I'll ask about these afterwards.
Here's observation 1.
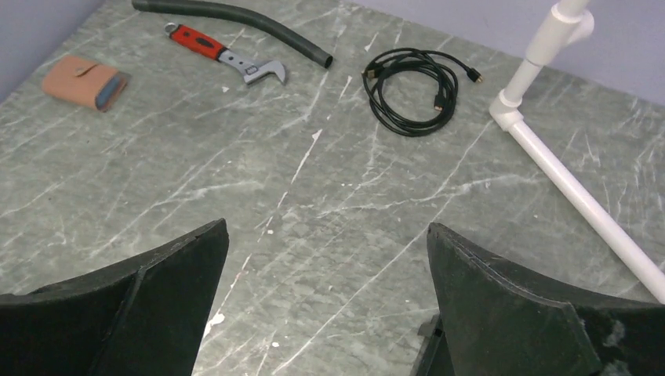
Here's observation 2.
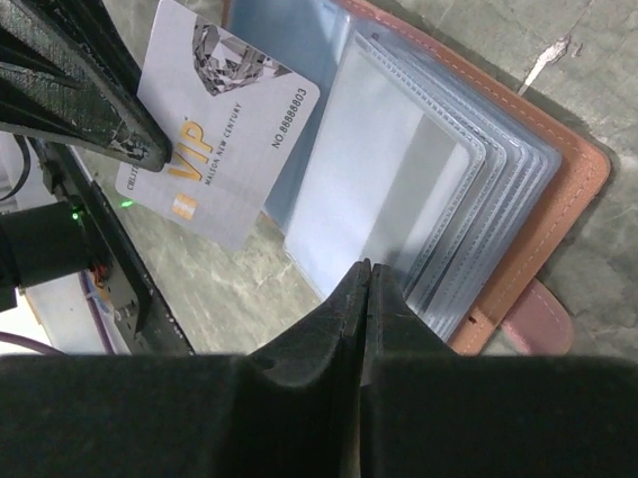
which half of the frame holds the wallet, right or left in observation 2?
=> Right
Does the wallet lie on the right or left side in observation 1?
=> Left
